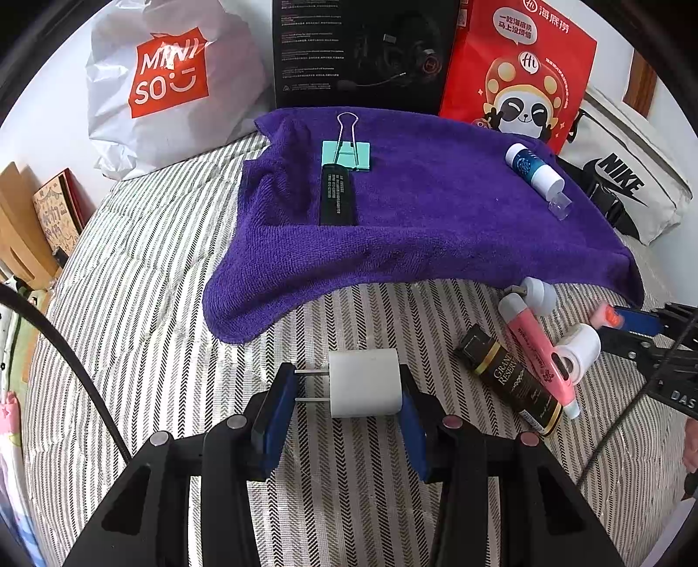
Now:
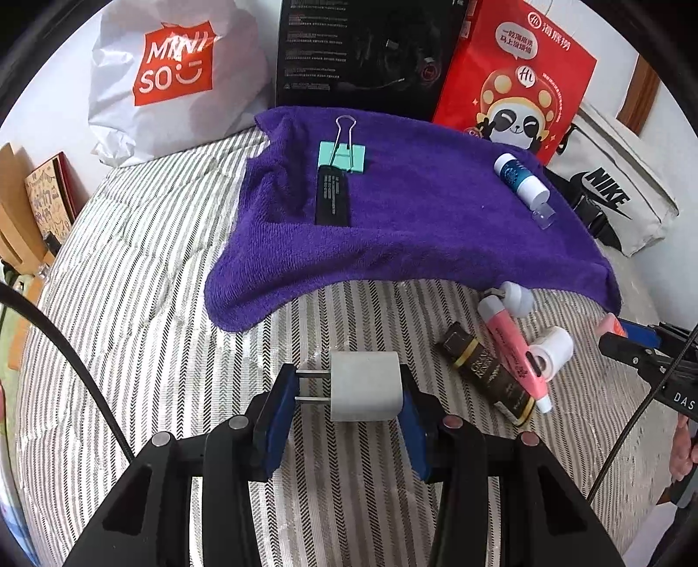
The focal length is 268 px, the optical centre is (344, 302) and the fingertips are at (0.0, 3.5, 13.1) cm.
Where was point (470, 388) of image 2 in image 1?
[493, 396]
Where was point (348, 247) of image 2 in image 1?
[353, 247]
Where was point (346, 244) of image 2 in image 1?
[350, 244]
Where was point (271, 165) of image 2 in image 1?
[269, 167]
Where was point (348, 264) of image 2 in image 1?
[356, 267]
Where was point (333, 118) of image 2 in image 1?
[334, 116]
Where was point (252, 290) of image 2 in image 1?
[252, 299]
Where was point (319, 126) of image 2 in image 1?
[321, 126]
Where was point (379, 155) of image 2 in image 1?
[384, 151]
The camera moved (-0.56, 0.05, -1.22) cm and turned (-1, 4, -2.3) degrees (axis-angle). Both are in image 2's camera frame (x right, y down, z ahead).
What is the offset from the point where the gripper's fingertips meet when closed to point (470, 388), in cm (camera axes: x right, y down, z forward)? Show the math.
Match in image 1: (493, 396)
Lens distortion: too large to triangulate
Depth ≈ 13.9 cm
Right of the camera ≈ 7.4 cm
Down from the camera ≈ 5.0 cm
Offset = (right, down, depth) − fingertips = (7.4, 5.0, 13.9) − (0.0, 3.5, 13.1) = (7.4, 1.5, 0.8) cm
Would the fingertips close on that exact spot? no
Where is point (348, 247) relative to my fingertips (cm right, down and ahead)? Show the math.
Match in image 1: (353, 247)
Lens distortion: small
Corrected for the turn = (353, 247) rotated by (1, -4, 2.3) degrees = (337, 242)
Disparity in x = 337 − 348 = -11 px
Pixels from centre = 337 − 344 = -7 px
Depth = (focal length × move right − pixels from centre × move ahead) / disparity = (268 × (-0.56) − (-7) × (-1.22)) / (-11) = (-150.08 − 8.54) / (-11) = -158.62 / (-11) = 14.4 cm
Right of the camera = (x − centre x) × depth / focal length = (348 − 344) × 14.4 / 268 = 0.2 cm
Down from the camera = (y − centre y) × depth / focal length = (247 − 302) × 14.4 / 268 = -3.0 cm
Offset = (right, down, depth) − fingertips = (0.2, -3.0, 14.4) − (0.0, 3.5, 13.1) = (0.2, -6.5, 1.3) cm
Would the fingertips close on that exact spot? no
